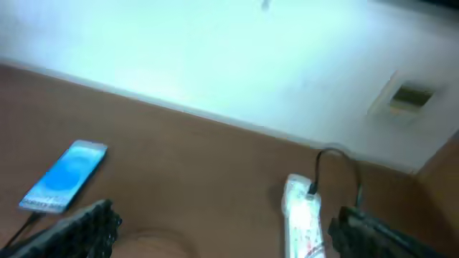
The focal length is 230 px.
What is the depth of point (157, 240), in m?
0.384
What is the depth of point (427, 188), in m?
0.645
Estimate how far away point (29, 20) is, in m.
0.633
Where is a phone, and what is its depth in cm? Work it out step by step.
Location: (48, 198)
Edge pixels: (38, 211), (98, 143)
Span in the image = √((98 - 38)² + (211 - 143)²) = 91 px
Physical span ≈ 16.9 cm
Distance = focal length · physical span / span in the image = 230 · 16.9 / 91 = 42.7 cm
